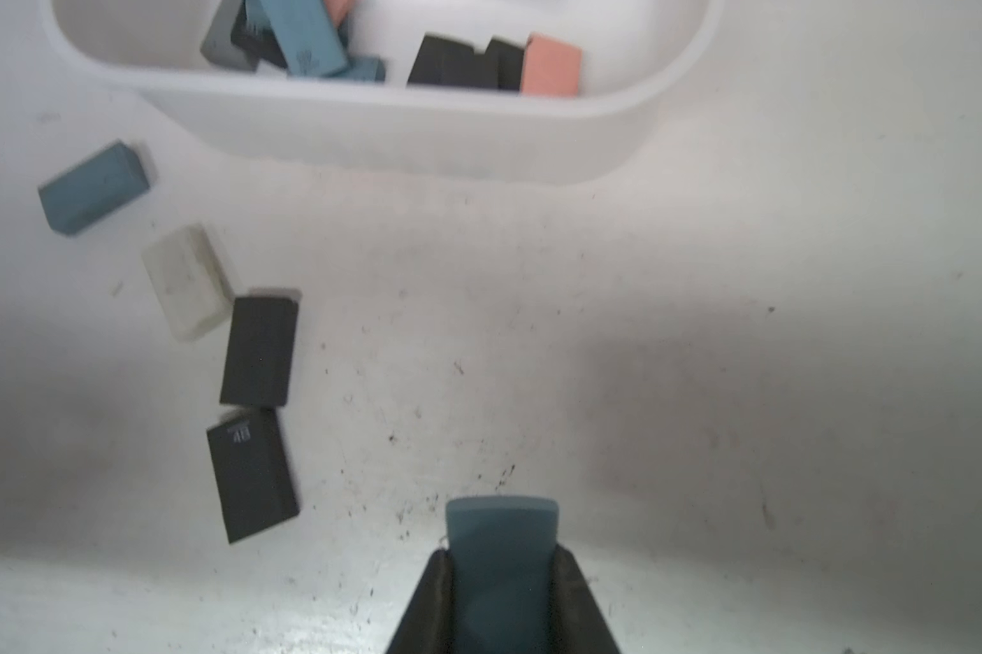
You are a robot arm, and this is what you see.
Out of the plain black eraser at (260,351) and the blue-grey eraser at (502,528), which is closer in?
the blue-grey eraser

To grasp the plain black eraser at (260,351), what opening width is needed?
1.1 in

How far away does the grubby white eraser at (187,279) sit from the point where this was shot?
7.5 in

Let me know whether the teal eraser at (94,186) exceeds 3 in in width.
no

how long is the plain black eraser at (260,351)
1.8 in

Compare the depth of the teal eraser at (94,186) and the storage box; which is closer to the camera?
the storage box

